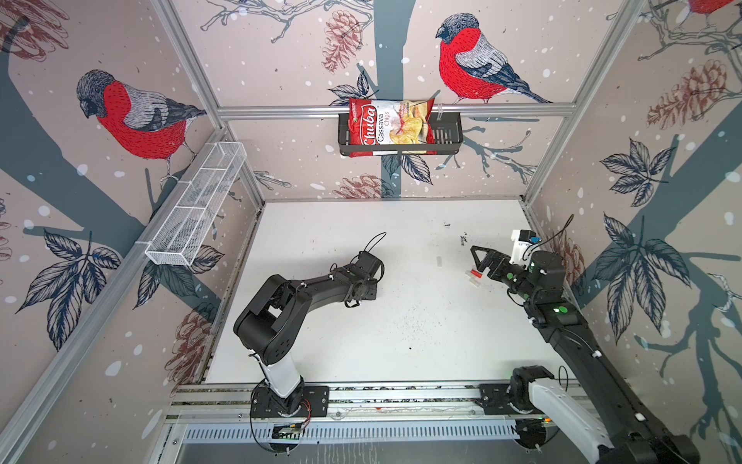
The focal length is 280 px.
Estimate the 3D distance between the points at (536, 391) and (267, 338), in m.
0.580
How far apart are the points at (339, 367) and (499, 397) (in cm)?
44.2
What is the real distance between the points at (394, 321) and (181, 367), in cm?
61.9
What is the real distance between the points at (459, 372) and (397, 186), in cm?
74.3
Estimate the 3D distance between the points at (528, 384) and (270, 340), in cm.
57.7
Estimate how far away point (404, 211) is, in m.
1.198
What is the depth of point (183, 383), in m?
0.797
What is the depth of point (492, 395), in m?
0.747
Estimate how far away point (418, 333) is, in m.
0.867
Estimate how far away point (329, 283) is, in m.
0.607
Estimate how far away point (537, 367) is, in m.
0.684
